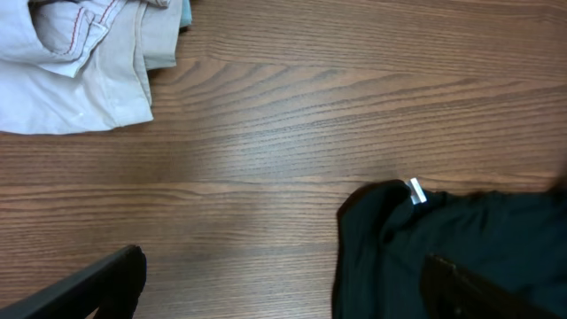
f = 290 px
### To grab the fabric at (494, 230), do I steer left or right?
right

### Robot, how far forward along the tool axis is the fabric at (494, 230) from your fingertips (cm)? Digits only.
21.0

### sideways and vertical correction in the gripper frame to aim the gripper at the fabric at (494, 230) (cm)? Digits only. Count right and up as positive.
[26.2, -16.3]

